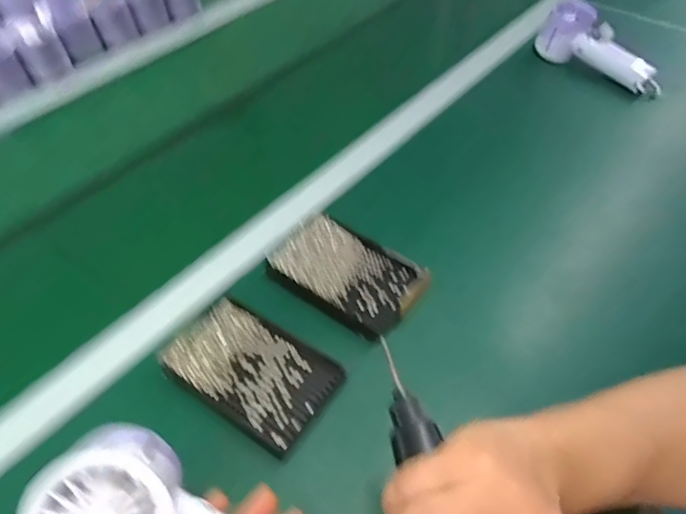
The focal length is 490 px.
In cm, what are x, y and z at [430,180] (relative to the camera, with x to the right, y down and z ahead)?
(14.4, -12.4, 83.8)

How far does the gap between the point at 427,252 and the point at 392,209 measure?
0.351 feet

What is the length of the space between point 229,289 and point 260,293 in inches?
1.18

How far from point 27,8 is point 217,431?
0.858m

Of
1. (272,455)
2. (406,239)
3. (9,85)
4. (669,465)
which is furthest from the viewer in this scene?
(406,239)

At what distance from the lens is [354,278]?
48.5 centimetres

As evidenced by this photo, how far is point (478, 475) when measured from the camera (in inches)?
8.94

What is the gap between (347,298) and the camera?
468 mm

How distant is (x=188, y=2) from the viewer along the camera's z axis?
0.879 meters

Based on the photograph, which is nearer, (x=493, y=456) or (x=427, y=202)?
(x=493, y=456)

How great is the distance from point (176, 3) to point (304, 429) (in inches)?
31.22

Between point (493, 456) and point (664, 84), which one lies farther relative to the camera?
point (664, 84)

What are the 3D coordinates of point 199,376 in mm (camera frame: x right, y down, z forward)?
(-121, 101, 403)

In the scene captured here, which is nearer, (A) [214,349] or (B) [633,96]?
(A) [214,349]

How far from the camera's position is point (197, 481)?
0.351 metres

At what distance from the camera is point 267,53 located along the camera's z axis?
64.49 inches

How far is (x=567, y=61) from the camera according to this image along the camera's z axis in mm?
806

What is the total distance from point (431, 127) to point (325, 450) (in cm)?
54.7

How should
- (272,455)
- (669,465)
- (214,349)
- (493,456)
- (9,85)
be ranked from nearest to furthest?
(493,456), (669,465), (272,455), (214,349), (9,85)

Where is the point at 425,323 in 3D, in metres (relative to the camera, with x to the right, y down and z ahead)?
(0.162, 0.133, 0.967)

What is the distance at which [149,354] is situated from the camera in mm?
404

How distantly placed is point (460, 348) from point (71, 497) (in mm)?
835

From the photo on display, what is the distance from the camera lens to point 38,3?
0.790 metres
